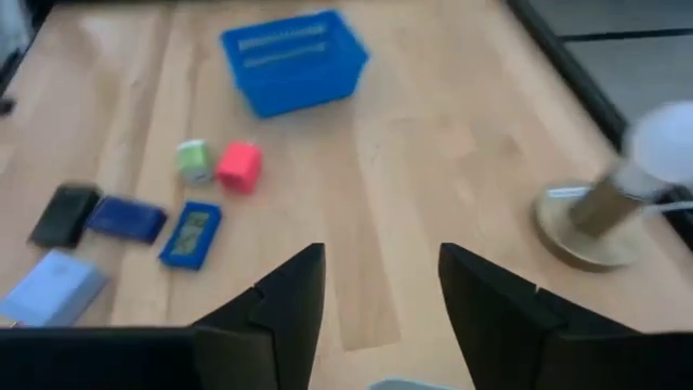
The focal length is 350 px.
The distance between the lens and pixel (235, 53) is 427 mm.
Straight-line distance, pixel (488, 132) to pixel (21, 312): 470 mm.
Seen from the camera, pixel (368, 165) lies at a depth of 385 mm.
